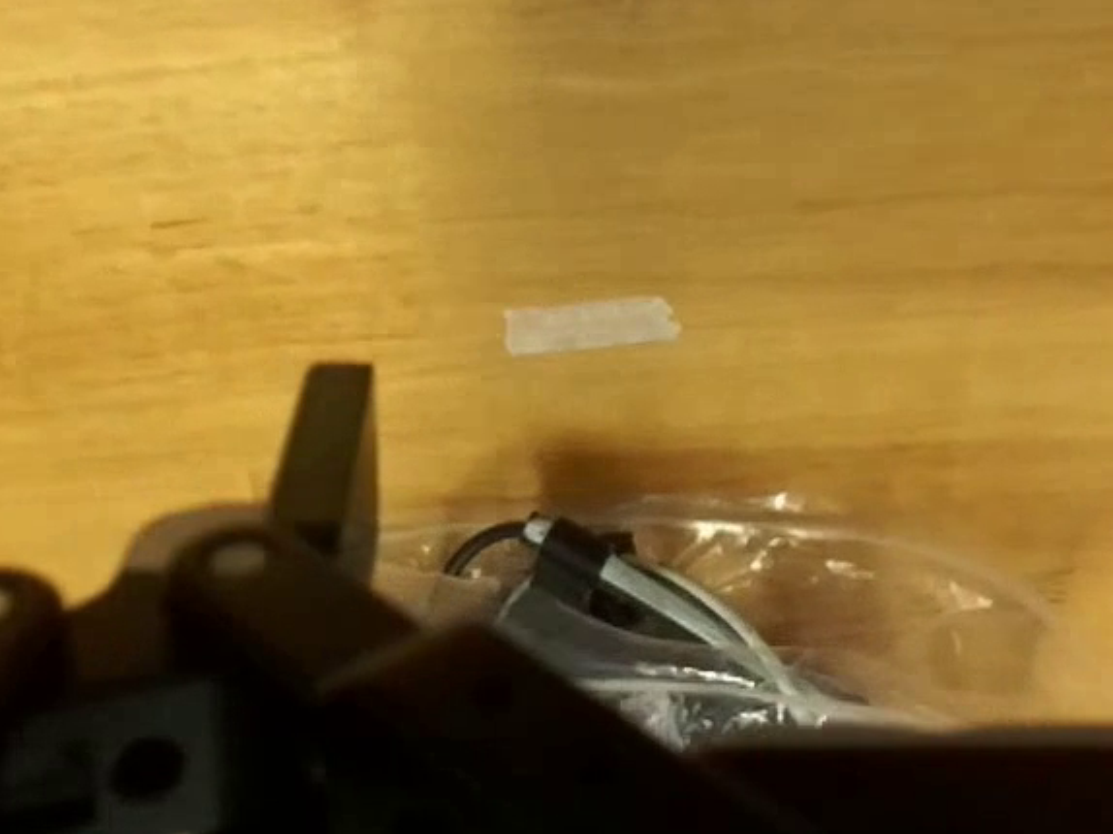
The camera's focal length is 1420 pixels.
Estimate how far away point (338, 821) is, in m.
0.10
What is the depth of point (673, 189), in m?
0.31
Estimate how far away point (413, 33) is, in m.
0.30
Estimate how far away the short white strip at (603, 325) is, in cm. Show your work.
True span: about 4.1 cm
Edge pixels: (502, 334), (676, 319)
Span in pixels = sqrt((676 - 502)^2 + (334 - 319)^2) = 175 px
Distance = focal length * true span / span in pixels = 1420 * 4.1 / 175 = 33.3 cm
